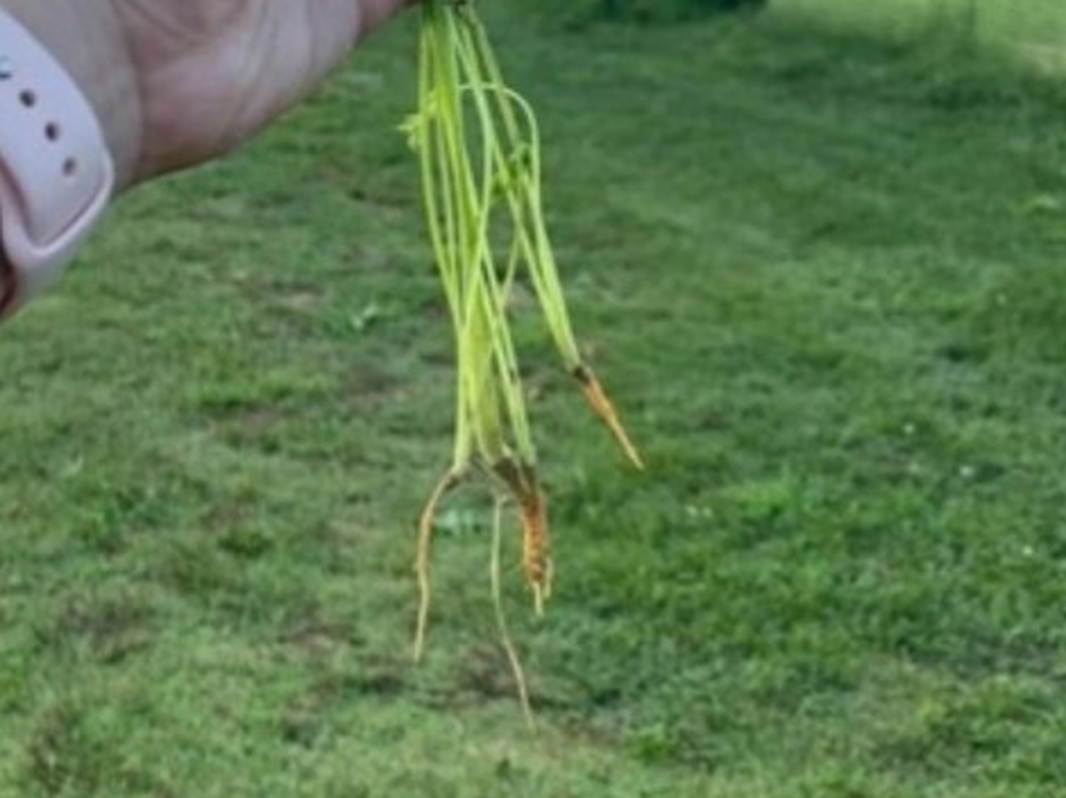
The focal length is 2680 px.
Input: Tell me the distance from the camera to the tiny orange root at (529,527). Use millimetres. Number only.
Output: 615
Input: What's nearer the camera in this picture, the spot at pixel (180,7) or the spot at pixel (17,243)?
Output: spot at pixel (17,243)
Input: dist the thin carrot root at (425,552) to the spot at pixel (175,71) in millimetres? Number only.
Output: 124
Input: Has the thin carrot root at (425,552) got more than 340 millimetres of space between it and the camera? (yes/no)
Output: yes
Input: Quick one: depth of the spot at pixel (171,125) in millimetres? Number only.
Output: 624
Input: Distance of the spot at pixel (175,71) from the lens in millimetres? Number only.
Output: 620
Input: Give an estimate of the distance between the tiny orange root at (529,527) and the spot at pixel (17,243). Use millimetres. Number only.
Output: 150
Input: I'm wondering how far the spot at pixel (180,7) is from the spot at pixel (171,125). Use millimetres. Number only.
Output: 28
